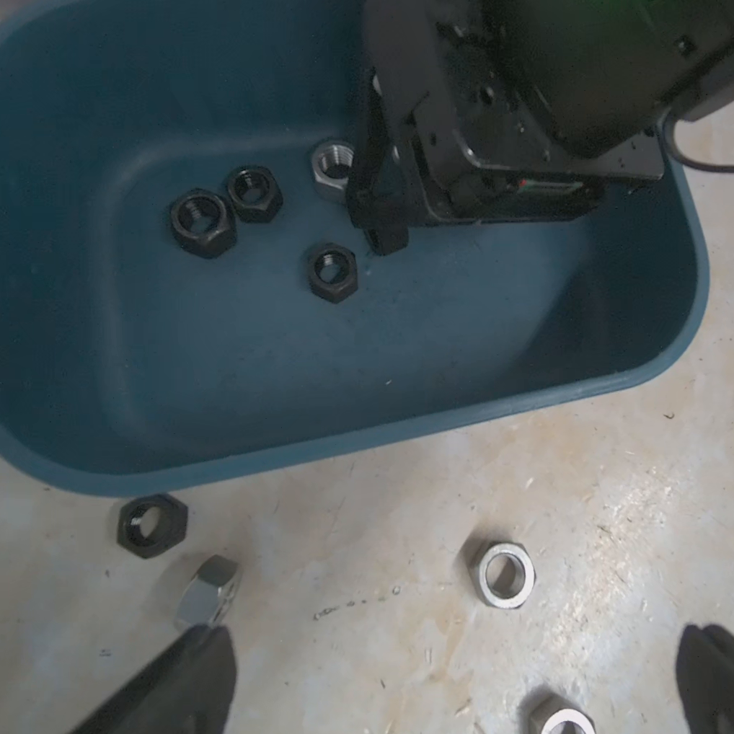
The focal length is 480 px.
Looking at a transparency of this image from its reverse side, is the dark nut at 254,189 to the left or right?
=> right
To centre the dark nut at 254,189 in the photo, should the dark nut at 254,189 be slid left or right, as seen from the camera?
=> right
